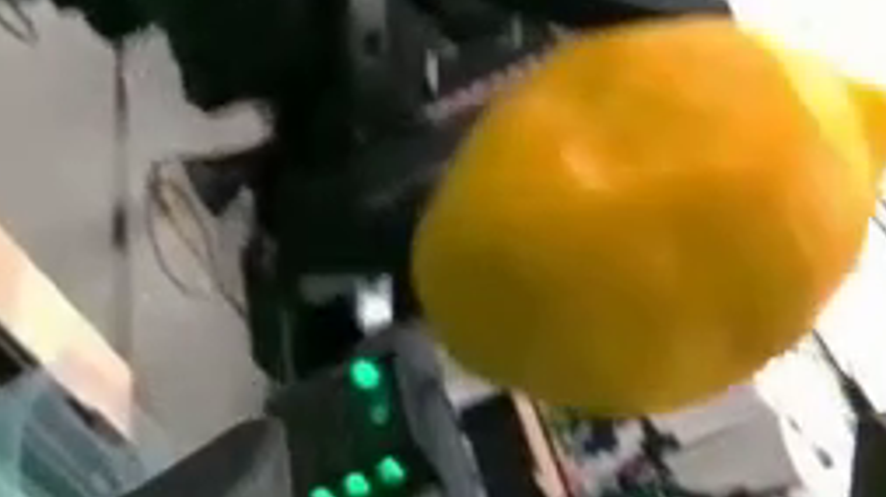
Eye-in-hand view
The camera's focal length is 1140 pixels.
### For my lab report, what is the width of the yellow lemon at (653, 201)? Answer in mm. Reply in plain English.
Edge to edge, the yellow lemon at (653, 201) spans 51 millimeters.

